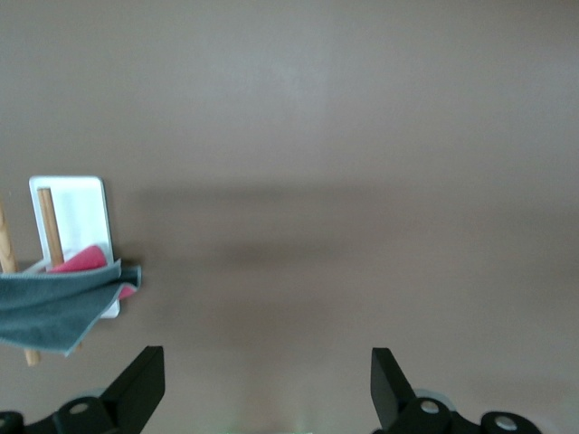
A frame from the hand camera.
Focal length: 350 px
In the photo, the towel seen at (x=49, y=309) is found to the left of the gripper.
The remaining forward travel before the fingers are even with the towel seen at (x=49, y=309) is 298 millimetres.
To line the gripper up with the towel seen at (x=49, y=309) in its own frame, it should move 319 millimetres to the left and 84 millimetres down.
